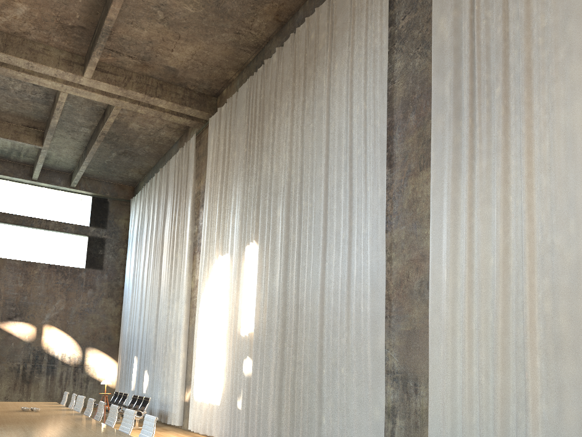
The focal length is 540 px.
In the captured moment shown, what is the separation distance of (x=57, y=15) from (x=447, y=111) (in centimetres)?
966

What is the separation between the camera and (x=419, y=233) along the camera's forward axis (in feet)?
25.2

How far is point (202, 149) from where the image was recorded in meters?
16.5

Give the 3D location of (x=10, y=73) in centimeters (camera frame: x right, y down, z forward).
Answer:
(-709, -361, 1428)

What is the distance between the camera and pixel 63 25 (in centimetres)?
1323

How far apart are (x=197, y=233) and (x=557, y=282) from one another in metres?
11.6

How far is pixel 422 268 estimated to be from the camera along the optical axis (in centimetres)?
749

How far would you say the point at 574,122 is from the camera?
227 inches

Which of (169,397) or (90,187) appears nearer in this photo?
(169,397)

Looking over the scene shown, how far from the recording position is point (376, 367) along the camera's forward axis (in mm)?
7678

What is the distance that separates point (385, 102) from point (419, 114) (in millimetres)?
725

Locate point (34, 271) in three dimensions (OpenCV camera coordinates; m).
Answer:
(-10.10, 2.08, 21.21)

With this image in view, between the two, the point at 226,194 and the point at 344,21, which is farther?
the point at 226,194

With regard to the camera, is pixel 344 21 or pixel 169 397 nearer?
pixel 344 21

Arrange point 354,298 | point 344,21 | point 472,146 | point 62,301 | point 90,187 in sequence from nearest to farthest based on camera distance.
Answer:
point 472,146, point 354,298, point 344,21, point 62,301, point 90,187

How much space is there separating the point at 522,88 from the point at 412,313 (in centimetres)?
310

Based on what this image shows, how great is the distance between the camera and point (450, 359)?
649 cm

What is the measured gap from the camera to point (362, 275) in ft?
27.4

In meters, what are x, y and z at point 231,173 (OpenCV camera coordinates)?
(-1.47, -1.10, 13.75)

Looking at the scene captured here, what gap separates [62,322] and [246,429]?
43.7 feet

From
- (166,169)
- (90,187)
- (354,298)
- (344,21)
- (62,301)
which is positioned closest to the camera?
(354,298)

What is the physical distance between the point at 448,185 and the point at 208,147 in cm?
967

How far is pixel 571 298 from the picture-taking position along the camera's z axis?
5.36m
